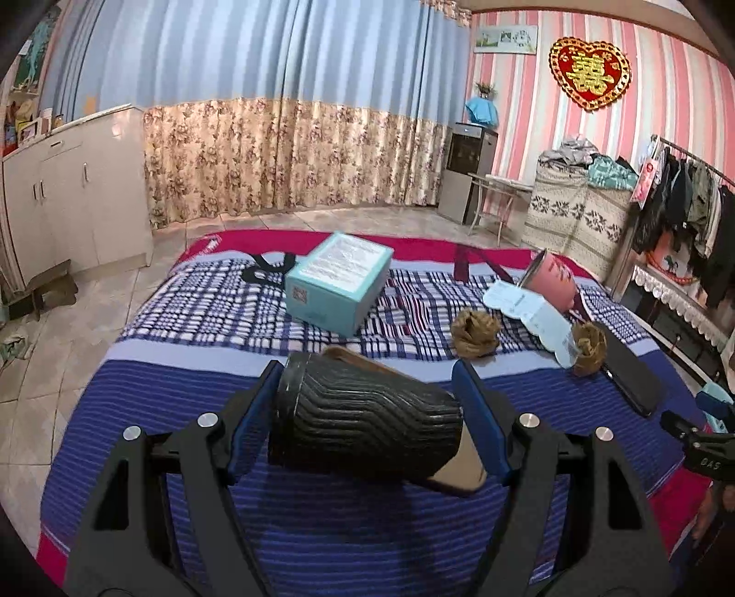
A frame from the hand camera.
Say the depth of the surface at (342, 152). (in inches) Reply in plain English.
In this image, the depth of the surface at (342, 152) is roughly 88.3 inches.

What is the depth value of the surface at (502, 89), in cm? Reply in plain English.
From where the picture was taken, the surface at (502, 89) is about 209.1 centimetres away.

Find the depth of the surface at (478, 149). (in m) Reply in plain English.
Seen from the camera, the surface at (478, 149) lies at a depth of 2.319 metres.

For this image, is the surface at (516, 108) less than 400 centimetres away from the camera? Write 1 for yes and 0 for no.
1

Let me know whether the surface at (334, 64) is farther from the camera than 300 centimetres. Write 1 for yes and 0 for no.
0

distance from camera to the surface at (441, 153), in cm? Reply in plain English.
The estimated depth of the surface at (441, 153) from the camera is 265.2 centimetres.

